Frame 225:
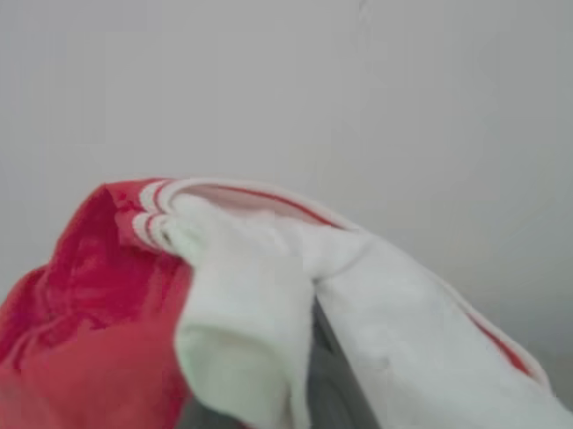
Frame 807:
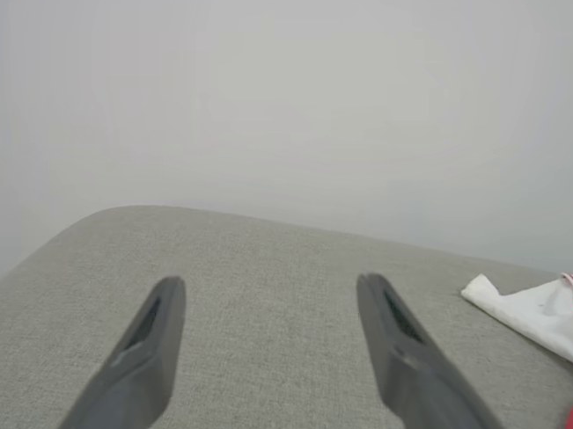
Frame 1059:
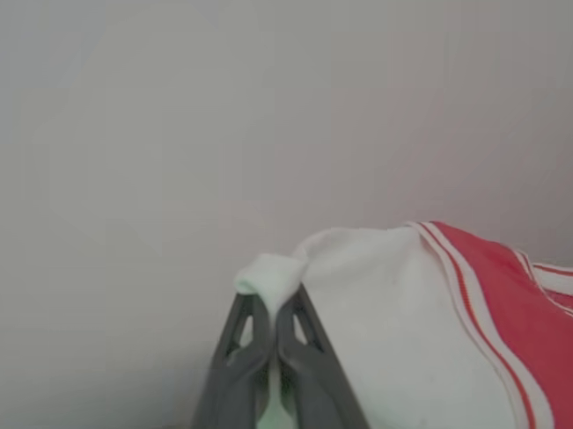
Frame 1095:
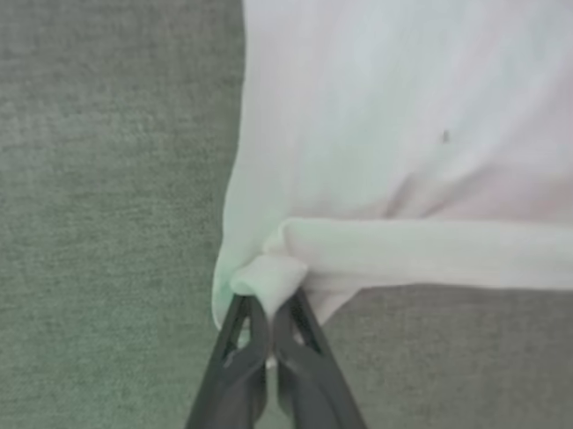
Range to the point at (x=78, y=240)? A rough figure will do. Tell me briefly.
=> Around 11 cm.
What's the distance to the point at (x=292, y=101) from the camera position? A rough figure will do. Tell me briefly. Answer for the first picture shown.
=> About 43 cm.
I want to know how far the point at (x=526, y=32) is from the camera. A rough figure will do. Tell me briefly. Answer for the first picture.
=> Somewhere near 38 cm.
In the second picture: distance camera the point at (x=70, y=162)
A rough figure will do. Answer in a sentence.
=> The point at (x=70, y=162) sits about 65 cm away.
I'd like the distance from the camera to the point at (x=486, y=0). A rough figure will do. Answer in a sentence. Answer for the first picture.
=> It's roughly 37 cm from the lens.
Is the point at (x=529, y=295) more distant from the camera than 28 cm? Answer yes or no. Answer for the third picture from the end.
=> Yes.
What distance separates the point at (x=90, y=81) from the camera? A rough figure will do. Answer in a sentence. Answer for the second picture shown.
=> It's roughly 60 cm from the lens.
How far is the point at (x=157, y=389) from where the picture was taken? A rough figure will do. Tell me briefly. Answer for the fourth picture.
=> Approximately 12 cm.
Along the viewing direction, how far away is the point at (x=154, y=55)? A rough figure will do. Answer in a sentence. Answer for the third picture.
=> The depth is 27 cm.
